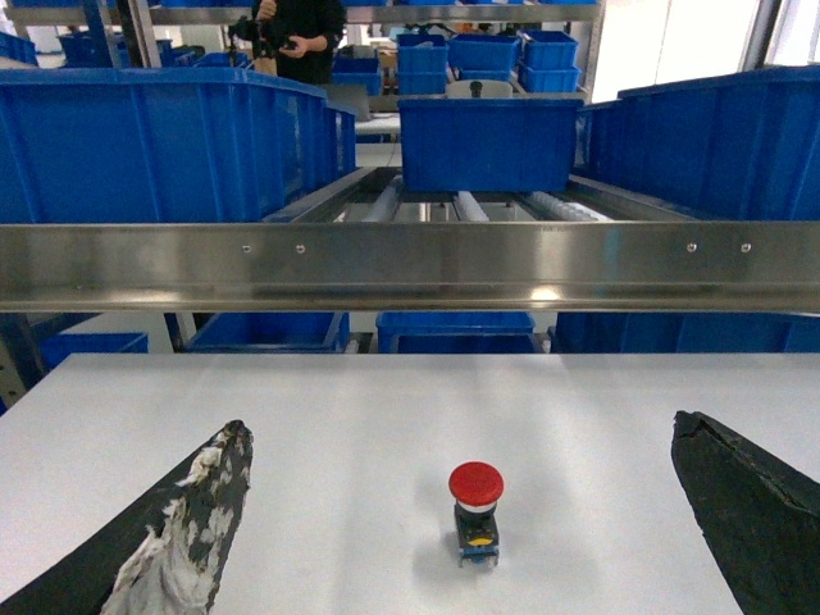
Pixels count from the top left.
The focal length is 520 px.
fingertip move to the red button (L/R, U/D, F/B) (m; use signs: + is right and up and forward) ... (+0.031, -0.214, +0.179)
